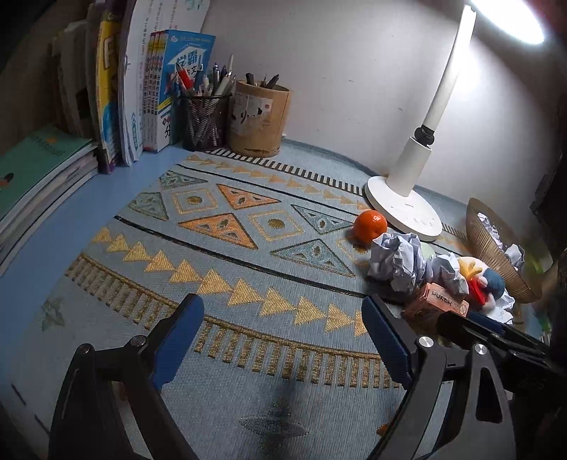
[request] The surface at [180, 115] — depth (inches)? Roughly is fine.
[reply] It's about 12in away.
[request] Distance of the surface at [333, 349] from the lens (inches)? Roughly is fine.
[reply] It's 6in away.
[request] i need the depth for the surface at [394, 173]
Answer in inches. Roughly is fine.
[reply] The surface at [394, 173] sits about 13in away.
[request] Guess how far the surface at [231, 82] is from the lens. Answer in inches. Roughly is fine.
[reply] Estimated at 11in.
